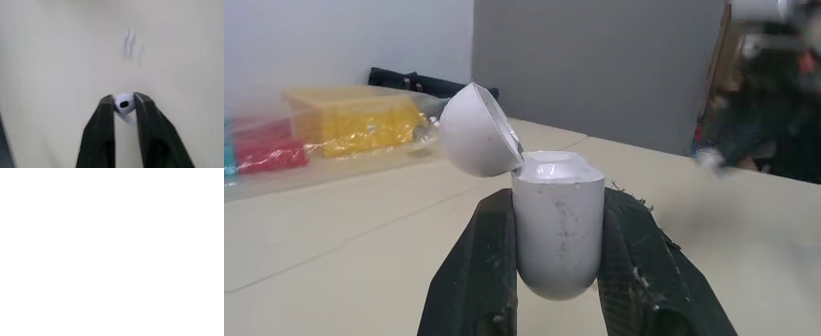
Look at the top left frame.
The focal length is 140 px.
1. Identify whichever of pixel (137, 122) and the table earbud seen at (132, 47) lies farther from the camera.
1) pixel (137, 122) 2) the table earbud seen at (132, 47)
2
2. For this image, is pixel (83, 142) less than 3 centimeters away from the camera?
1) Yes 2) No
2
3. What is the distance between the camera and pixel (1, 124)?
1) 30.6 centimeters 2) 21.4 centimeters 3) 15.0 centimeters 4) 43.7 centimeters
3
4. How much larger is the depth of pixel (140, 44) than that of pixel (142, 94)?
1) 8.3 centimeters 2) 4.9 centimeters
1
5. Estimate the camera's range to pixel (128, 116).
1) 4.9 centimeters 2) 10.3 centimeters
2
